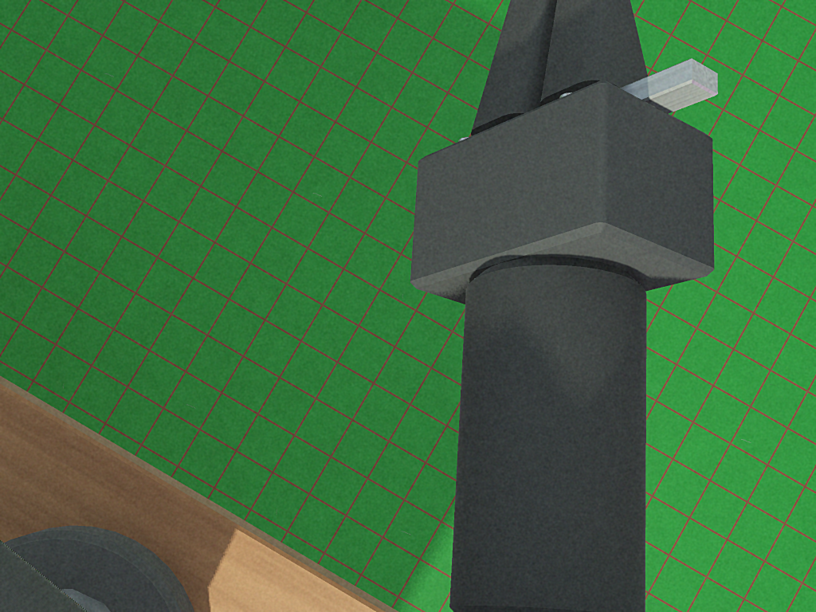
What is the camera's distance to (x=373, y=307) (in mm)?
1530

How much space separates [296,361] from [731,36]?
722mm

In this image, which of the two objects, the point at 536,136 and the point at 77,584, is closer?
the point at 536,136

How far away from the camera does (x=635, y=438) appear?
25.3cm

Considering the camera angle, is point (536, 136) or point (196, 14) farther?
point (196, 14)

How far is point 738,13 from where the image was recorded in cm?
157.3

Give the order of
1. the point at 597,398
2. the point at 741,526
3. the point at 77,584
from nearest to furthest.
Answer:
the point at 597,398
the point at 77,584
the point at 741,526

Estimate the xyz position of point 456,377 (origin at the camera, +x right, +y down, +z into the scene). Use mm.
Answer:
(62, 92, 1522)

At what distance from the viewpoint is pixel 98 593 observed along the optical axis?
1.866 feet

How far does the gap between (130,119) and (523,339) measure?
4.538 ft

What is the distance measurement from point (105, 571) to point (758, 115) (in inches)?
48.14

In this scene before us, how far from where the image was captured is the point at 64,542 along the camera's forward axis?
0.571 m

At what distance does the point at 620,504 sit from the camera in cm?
24.5

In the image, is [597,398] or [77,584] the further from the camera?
[77,584]

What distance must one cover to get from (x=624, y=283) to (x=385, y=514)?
1276 millimetres

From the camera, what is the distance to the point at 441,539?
4.923 feet

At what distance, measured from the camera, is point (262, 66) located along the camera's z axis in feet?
5.127

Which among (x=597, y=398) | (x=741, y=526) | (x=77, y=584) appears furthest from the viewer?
(x=741, y=526)

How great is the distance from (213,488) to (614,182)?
4.325ft

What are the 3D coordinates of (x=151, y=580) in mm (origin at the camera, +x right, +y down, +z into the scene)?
(-124, 133, 570)

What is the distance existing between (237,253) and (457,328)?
303 mm

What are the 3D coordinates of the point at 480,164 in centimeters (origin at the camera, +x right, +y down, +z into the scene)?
(1.7, -3.3, 27.7)

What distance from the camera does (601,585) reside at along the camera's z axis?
23.8 cm
